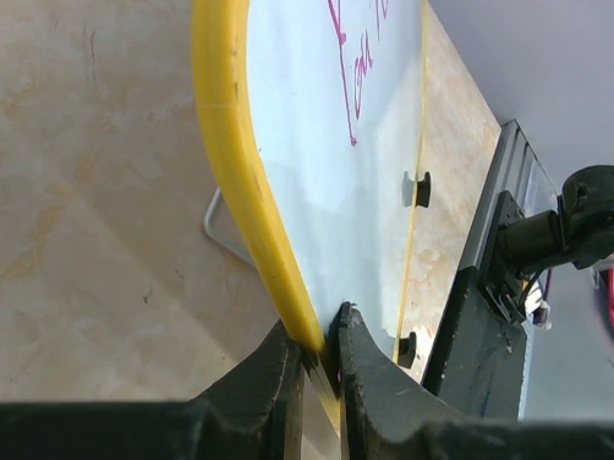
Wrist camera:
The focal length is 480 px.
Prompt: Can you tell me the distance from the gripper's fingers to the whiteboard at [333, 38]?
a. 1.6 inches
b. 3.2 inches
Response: b.

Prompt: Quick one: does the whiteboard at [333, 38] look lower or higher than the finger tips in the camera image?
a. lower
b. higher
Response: b.

